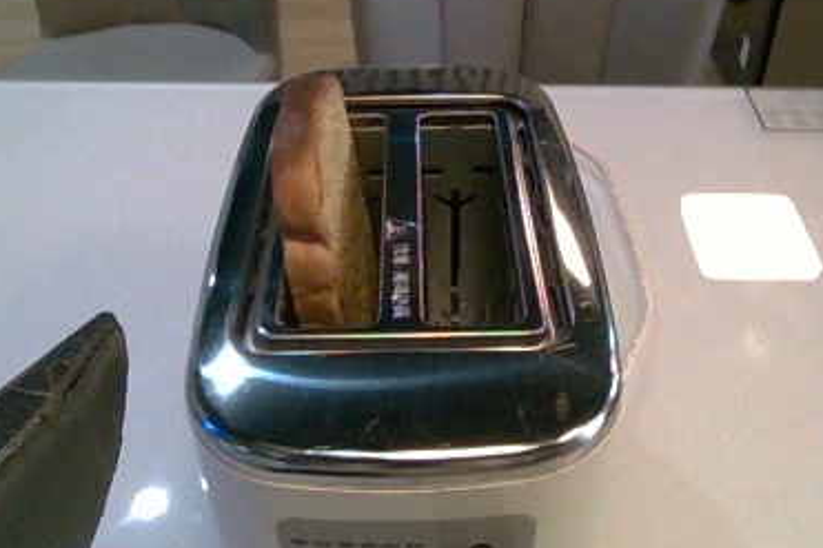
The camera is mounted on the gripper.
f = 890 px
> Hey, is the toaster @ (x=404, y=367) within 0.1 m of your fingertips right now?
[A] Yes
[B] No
[B]
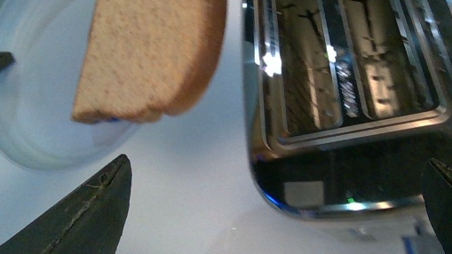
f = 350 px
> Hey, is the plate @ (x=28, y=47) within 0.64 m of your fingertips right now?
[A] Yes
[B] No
[A]
